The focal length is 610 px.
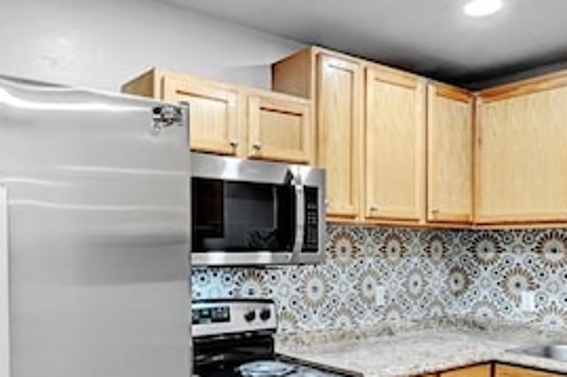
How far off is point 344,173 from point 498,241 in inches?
53.9

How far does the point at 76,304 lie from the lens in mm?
1503

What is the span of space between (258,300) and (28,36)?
53.9 inches

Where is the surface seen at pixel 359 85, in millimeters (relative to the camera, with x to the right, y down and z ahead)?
(349, -460, 2936)

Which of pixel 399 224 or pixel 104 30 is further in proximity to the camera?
pixel 399 224

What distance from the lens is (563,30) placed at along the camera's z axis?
3052mm

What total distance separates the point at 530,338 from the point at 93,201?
8.84 feet

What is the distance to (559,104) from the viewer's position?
3.14 meters

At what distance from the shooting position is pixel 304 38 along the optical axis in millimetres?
3160

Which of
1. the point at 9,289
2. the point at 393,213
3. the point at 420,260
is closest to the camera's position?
the point at 9,289

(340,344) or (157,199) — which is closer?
(157,199)

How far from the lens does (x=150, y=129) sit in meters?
1.70

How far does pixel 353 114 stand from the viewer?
2.90 meters

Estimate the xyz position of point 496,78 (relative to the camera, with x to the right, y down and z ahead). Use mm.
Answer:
(1270, -631, 3814)

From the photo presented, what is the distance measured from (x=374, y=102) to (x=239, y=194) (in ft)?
3.17

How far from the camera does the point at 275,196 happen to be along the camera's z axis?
8.11 ft

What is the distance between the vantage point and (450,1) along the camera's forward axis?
271 centimetres

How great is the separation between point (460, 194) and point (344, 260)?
0.73 m

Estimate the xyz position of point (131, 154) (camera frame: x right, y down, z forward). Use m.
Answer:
(-0.41, -0.08, 1.65)

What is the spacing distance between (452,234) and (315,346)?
1288 mm

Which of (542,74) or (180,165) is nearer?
(180,165)

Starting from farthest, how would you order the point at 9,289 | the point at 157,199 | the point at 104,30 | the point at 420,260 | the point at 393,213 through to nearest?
the point at 420,260, the point at 393,213, the point at 104,30, the point at 157,199, the point at 9,289

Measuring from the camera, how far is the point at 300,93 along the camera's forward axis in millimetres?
2878
